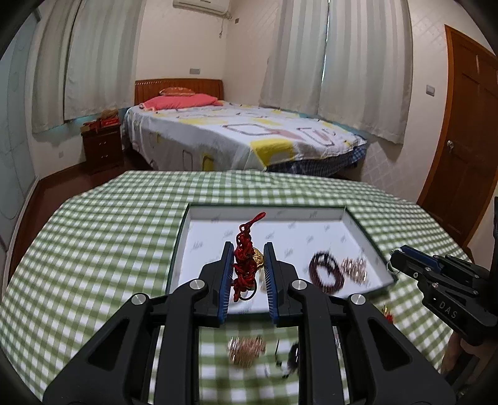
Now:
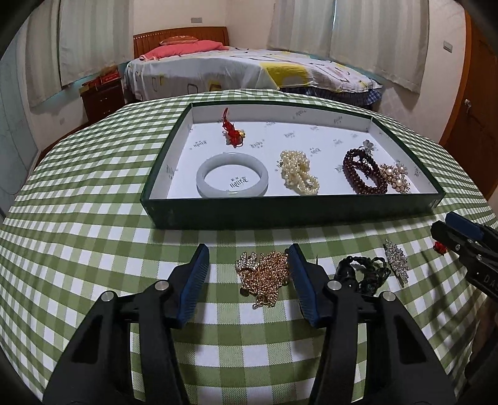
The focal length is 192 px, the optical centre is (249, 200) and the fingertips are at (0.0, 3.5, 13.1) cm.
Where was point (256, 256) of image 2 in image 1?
[239, 340]
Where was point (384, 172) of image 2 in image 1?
[345, 266]
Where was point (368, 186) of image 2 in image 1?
[326, 286]
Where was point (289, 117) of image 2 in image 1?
[271, 216]
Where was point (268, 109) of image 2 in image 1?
[254, 211]
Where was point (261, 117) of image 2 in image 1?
[248, 217]
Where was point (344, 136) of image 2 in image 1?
[317, 230]
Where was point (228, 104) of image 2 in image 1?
[220, 207]
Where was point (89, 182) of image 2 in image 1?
[107, 267]
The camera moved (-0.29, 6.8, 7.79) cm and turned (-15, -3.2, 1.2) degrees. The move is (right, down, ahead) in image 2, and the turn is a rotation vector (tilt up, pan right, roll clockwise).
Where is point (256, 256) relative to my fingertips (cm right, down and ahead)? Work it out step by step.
In image 1: (239, 340)
Lens distortion: too large to triangulate
Depth ≈ 13.0 cm
Right of the camera = (x - centre x) · depth / focal length = (256 - 249) · 13.0 / 192 = 0.5 cm
Down from the camera = (y - centre y) · depth / focal length = (256 - 200) · 13.0 / 192 = 3.8 cm
Offset = (right, down, depth) - fingertips = (0.5, 3.8, 13.0) - (0.0, 3.5, 13.1) = (0.5, 0.3, -0.1) cm
Would closing now pinch that exact spot? yes
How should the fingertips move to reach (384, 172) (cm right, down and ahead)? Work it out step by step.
In image 1: (345, 266)
Lens distortion: too large to triangulate
Depth ≈ 20.4 cm
Right of the camera ≈ 17.8 cm
Down from the camera ≈ -3.8 cm
Offset = (right, down, depth) - fingertips = (17.8, -3.8, 20.4) - (0.0, 3.5, 13.1) = (17.8, -7.3, 7.3) cm
Would closing now pinch that exact spot? no
